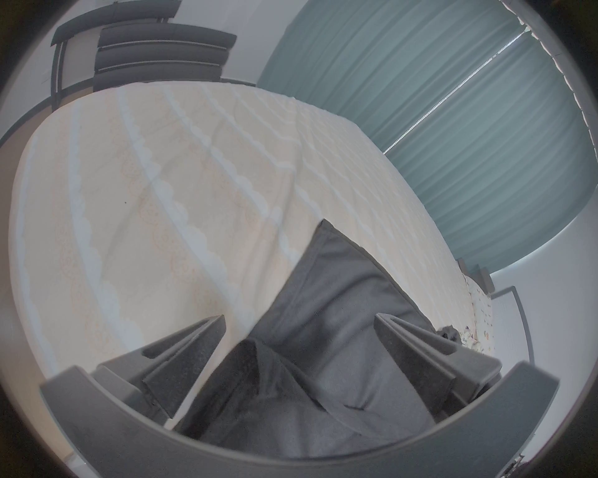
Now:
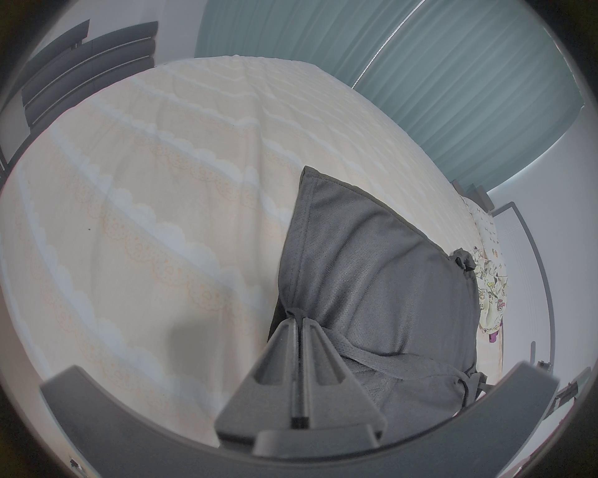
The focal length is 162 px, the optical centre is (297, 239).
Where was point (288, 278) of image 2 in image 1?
[281, 310]
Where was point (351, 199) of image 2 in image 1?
[354, 258]
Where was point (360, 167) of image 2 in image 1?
[371, 230]
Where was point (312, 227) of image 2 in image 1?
[314, 273]
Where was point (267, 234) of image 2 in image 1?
[274, 267]
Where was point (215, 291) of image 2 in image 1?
[217, 299]
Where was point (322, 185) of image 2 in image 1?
[333, 240]
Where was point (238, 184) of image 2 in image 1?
[264, 217]
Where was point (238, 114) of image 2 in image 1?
[280, 156]
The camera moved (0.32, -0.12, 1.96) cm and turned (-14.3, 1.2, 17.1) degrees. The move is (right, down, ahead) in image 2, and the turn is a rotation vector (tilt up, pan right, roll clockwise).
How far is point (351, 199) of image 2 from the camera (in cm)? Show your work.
Match in image 1: (354, 258)
Lens distortion: small
Without the rotation = (354, 258) rotated by (14.3, -1.2, -17.1) degrees = (348, 201)
Parallax in x = 348 - 351 = -3 px, too small to triangulate
Estimated depth ≈ 17.9 cm
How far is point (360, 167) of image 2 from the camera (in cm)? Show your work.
Match in image 1: (371, 230)
Lens distortion: too large to triangulate
Estimated depth ≈ 24.6 cm
